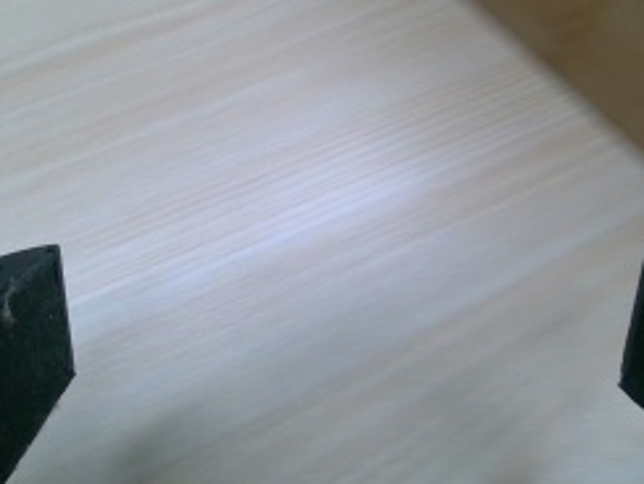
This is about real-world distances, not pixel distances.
Going straight from the spot at column 138, row 51 to the spot at column 521, row 248 covers 120 millimetres.
The depth of the spot at column 524, row 74 is 168 millimetres.
Depth comparison of the spot at column 132, row 82 and the spot at column 571, row 314: the farther is the spot at column 132, row 82.
Measured from the camera, the spot at column 521, row 248 is 138 millimetres away.
